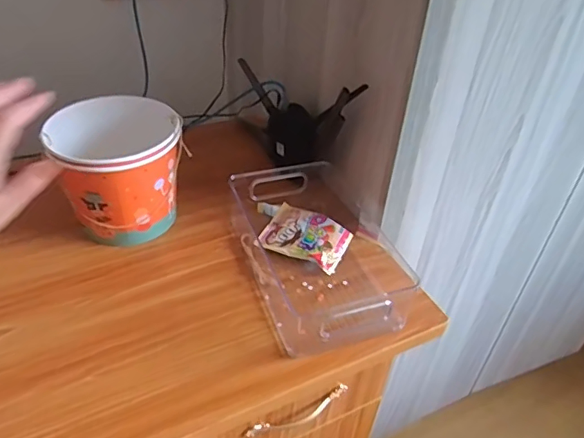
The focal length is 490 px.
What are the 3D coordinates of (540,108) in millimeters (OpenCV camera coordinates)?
(345, -153, 686)

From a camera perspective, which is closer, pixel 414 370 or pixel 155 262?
pixel 155 262

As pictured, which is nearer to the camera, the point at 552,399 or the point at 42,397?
the point at 42,397

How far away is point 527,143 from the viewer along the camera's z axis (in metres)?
0.73

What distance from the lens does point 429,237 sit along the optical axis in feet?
2.51

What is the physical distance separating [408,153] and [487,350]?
28.04 inches

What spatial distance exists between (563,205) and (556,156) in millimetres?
141

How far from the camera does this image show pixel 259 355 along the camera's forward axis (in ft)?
1.78

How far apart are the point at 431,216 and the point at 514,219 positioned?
0.21 meters

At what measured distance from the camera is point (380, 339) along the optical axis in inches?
22.23

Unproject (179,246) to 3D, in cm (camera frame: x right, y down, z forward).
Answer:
(-15.2, 3.7, 66.6)

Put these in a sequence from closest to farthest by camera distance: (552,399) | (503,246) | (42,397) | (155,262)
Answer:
(42,397) → (155,262) → (503,246) → (552,399)

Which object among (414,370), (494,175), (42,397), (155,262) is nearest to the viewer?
(42,397)

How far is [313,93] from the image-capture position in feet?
2.56

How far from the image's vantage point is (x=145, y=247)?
2.180 feet

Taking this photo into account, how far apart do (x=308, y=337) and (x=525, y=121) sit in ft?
1.41

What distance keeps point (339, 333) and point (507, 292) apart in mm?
591

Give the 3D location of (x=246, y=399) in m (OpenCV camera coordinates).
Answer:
(-0.046, 0.185, 0.507)

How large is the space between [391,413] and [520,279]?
16.20 inches

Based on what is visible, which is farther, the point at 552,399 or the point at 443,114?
the point at 552,399

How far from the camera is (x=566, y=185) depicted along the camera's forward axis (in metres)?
0.85

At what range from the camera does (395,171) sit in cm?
63.5

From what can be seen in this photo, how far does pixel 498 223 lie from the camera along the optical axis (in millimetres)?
826
